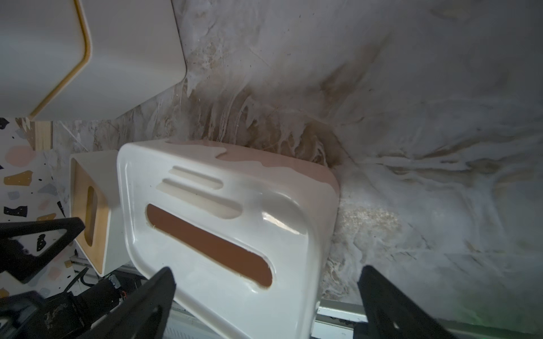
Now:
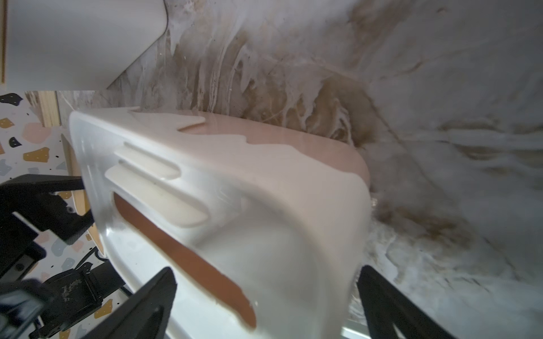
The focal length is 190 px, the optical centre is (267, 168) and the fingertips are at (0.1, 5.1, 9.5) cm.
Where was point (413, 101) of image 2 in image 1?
[361, 139]
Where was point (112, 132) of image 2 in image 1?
[164, 158]
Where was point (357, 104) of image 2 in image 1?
[328, 139]
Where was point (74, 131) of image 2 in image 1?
[122, 157]
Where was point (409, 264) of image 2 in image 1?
[368, 247]
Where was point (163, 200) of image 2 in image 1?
[207, 204]
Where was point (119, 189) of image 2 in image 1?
[163, 200]
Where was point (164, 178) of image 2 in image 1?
[211, 189]
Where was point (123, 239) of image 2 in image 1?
[153, 243]
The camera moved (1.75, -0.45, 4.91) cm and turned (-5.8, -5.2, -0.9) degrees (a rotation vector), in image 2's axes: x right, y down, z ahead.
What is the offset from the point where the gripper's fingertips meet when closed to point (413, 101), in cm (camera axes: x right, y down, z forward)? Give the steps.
Match in image 1: (361, 139)
Lens distortion: small
Corrected for the turn = (361, 139) rotated by (5.8, 5.2, 0.9) degrees = (387, 119)
Parallax in x = 387 - 413 = -26 px
Pixels from centre = 387 - 267 = 120 px
Depth = (focal length × move right - pixels from centre × move ahead) / parallax = (190 × 1.75 - 120 × 4.91) / (-26) = (332.5 - 589.2) / (-26) = -256.7 / (-26) = 9.9 cm
Right of the camera ≈ 7.6 cm
Down from the camera ≈ -3.3 cm
Offset = (right, down, depth) - fingertips = (7.6, -3.3, 9.9) - (0.1, 5.1, 9.5) = (7.5, -8.4, 0.4) cm
Between the fingers? no
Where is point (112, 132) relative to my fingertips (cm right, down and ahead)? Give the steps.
Match in image 1: (164, 158)
Lens distortion: small
Corrected for the turn = (164, 158) rotated by (5.8, 5.2, 0.9) degrees = (185, 138)
Parallax in x = 185 - 112 = 73 px
Pixels from centre = 185 - 267 = -82 px
Depth = (focal length × move right - pixels from centre × move ahead) / parallax = (190 × 1.75 - (-82) × 4.91) / 73 = (332.5 - (-402.62)) / 73 = 735.12 / 73 = 10.1 cm
Right of the camera = (x - centre x) × depth / focal length = (112 - 267) × 10.1 / 190 = -8.2 cm
Down from the camera = (y - centre y) × depth / focal length = (132 - 168) × 10.1 / 190 = -1.9 cm
Offset = (right, down, depth) - fingertips = (-8.2, -1.9, 10.1) - (0.1, 5.1, 9.5) = (-8.3, -7.0, 0.6) cm
Between the fingers? no
